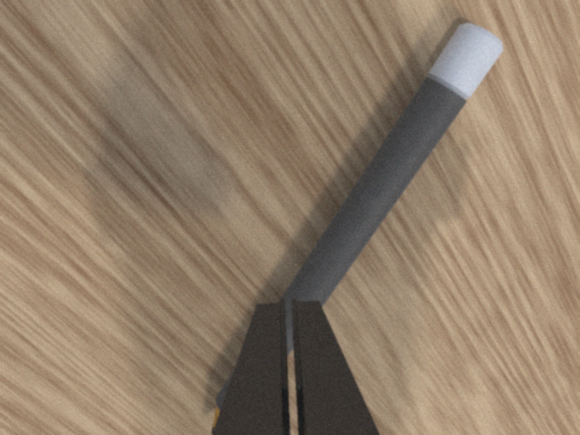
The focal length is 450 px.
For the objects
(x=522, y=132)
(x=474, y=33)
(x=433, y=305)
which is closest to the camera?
(x=474, y=33)

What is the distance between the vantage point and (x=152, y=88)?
106 millimetres

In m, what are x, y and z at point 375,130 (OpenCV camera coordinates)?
(0.022, -0.022, 0.113)

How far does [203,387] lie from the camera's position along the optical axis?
0.144m

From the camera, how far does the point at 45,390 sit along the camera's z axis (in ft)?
0.461

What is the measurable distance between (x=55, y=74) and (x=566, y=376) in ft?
0.591

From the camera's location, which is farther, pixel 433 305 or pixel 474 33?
pixel 433 305

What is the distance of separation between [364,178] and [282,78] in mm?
32

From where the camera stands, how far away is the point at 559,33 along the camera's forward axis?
107 millimetres

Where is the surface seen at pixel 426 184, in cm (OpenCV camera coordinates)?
(3.7, -0.9, 12.0)

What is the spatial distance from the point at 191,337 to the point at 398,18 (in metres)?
0.105

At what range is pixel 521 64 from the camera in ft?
0.357

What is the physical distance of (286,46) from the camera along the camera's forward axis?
4.08 inches

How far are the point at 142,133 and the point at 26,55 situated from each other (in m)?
0.030

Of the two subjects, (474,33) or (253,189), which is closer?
(474,33)

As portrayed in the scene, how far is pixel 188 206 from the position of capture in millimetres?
118

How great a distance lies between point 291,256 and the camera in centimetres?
12.7
